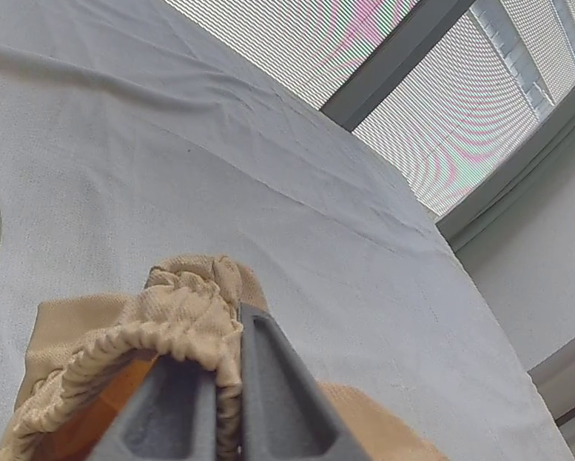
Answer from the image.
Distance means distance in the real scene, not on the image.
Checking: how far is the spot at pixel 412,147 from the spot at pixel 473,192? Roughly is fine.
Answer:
around 50cm
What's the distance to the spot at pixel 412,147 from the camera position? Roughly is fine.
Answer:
around 170cm
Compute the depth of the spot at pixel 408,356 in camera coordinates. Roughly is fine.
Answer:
around 58cm
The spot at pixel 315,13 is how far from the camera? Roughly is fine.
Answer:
around 120cm
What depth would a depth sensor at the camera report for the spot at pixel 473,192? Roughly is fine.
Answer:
around 194cm
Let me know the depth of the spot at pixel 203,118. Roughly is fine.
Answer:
around 58cm
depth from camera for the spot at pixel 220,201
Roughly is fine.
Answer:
around 47cm
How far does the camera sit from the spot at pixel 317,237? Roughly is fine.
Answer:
around 61cm
